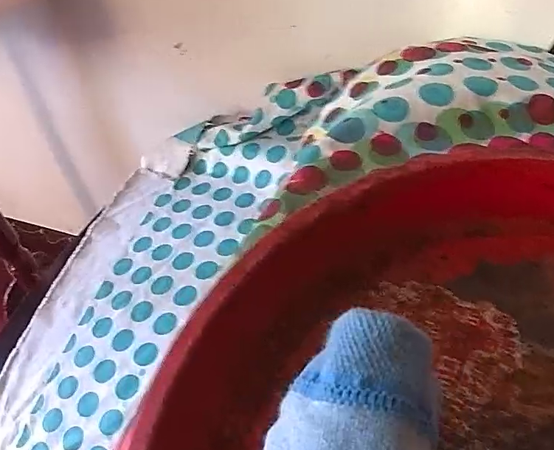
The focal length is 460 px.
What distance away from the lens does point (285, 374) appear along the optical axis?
17.0 cm

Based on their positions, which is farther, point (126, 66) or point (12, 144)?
point (12, 144)

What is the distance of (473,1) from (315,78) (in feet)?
0.62

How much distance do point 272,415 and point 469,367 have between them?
0.261ft

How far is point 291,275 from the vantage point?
0.588ft

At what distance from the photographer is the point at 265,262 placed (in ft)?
0.56

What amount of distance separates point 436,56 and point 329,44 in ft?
0.55

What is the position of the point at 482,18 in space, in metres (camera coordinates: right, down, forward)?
(0.179, -0.209, 0.367)

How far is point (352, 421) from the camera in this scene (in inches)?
3.07

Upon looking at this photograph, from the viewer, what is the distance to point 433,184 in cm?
19.9

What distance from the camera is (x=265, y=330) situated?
0.565 ft

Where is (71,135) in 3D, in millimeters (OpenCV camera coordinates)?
(-416, -203, 852)

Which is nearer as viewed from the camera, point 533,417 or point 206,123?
point 533,417

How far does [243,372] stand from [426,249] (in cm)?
10.4

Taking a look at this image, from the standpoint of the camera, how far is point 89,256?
50.5cm

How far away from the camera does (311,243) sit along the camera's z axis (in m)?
0.18

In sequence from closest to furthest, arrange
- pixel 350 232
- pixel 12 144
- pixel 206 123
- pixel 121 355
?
pixel 350 232, pixel 121 355, pixel 206 123, pixel 12 144

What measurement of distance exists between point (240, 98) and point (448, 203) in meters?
0.44

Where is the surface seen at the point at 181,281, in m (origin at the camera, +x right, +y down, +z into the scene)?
(-0.094, 0.053, 0.439)

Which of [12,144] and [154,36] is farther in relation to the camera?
[12,144]

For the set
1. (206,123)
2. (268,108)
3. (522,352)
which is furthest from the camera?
(206,123)

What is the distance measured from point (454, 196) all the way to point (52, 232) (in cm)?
129.3

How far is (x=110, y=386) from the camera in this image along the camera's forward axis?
362 mm
